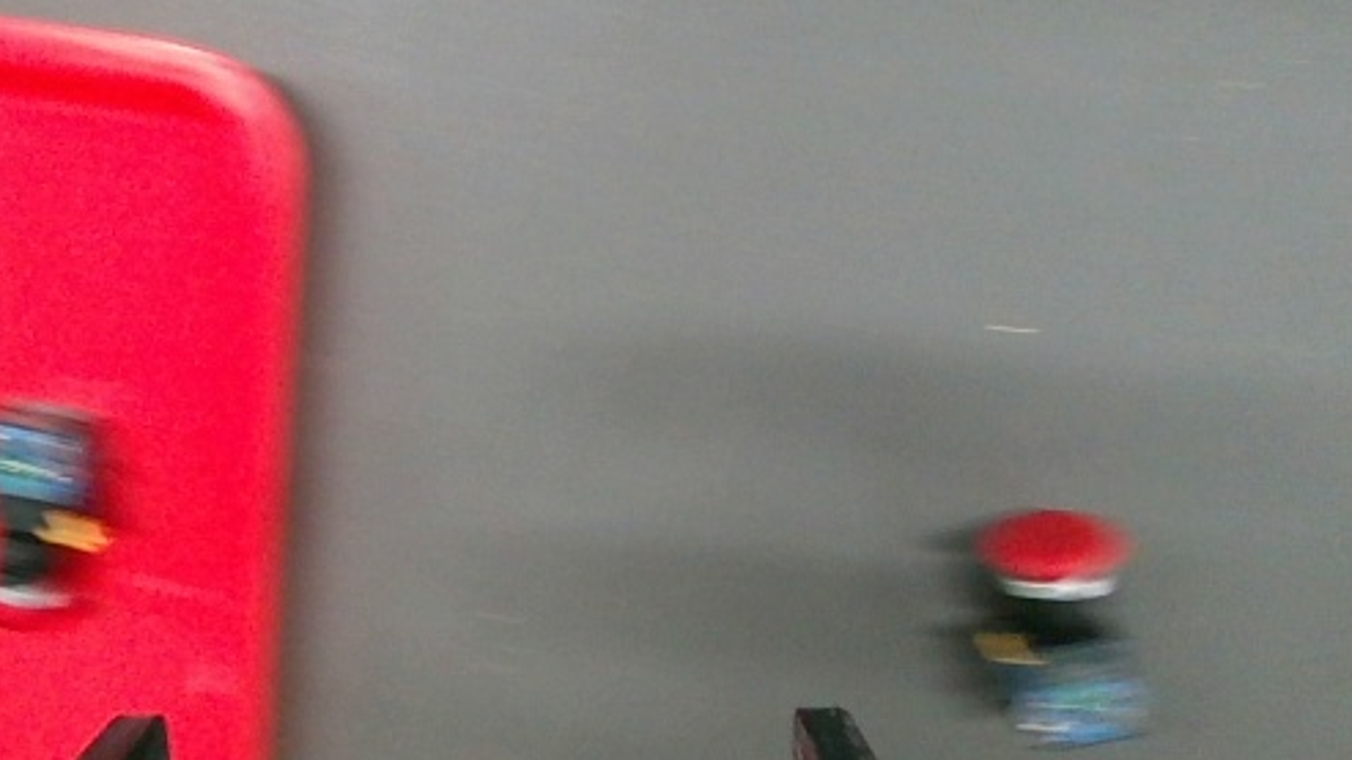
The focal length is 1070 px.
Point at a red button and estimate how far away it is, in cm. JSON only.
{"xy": [1043, 544], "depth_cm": 36.4}
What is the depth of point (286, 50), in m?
0.348
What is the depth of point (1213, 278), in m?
0.357
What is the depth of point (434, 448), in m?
0.382
